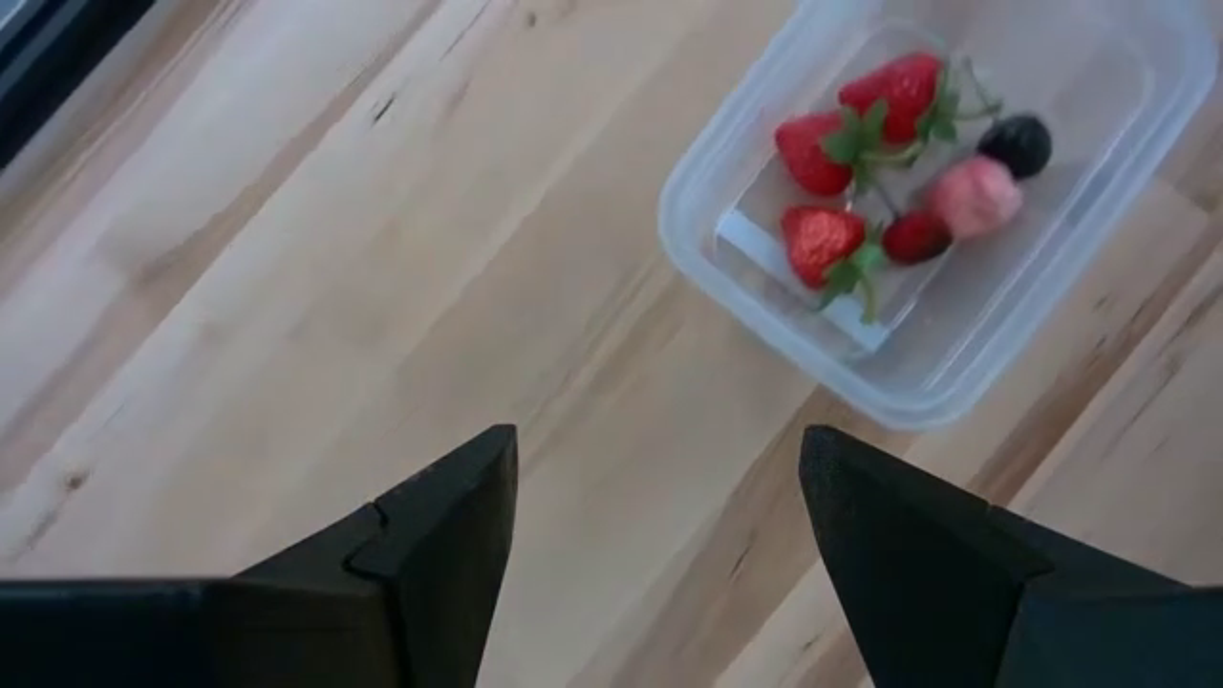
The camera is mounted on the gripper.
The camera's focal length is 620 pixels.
To push the red strawberry seen at (x=826, y=178) out of the shot without it ever being centred, should the camera turn left or right?
Left
A cursor meant for the dark cherry seen at (x=1017, y=142) was placed on the red strawberry seen at (x=826, y=178) by mistake. Which direction, as seen in this photo, corrects it: right or left?
Right
For a narrow frame that holds only half the photo, right or left, which half should go in so the dark cherry seen at (x=1017, y=142) is excluded?
Left
